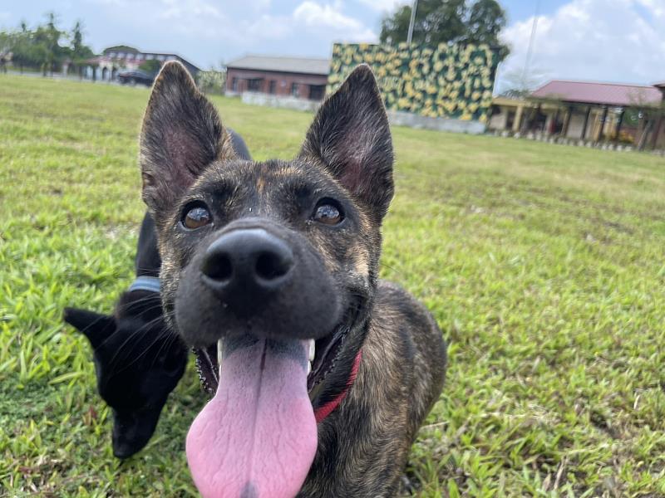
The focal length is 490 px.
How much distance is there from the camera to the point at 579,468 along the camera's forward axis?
111 inches

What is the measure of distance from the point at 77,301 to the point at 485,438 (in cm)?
312

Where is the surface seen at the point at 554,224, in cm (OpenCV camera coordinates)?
(358, -39, 784)

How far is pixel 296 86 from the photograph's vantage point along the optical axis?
65562mm

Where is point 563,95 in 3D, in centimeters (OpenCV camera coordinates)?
(2146, -1434, 4528)

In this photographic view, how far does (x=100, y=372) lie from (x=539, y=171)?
15411 millimetres

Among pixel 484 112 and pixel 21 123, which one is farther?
pixel 484 112

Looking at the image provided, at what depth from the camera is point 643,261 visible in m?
6.26

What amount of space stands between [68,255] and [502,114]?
50857 mm

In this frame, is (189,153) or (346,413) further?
(189,153)

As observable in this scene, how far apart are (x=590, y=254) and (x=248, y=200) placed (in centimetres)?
568

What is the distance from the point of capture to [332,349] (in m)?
2.01

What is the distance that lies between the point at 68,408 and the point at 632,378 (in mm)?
3826

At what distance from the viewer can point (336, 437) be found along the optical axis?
86.4 inches

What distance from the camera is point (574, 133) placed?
4625 centimetres

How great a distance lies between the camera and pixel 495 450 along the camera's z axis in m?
2.91

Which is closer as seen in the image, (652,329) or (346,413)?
(346,413)

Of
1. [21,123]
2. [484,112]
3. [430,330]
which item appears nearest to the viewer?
[430,330]

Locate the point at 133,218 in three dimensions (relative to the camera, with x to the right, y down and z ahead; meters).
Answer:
(-2.35, -0.36, 5.74)

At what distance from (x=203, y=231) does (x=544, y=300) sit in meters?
3.81

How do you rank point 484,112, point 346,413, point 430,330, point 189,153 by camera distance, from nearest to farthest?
1. point 346,413
2. point 189,153
3. point 430,330
4. point 484,112

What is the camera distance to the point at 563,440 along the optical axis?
3043 millimetres

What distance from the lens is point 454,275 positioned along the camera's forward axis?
511 cm
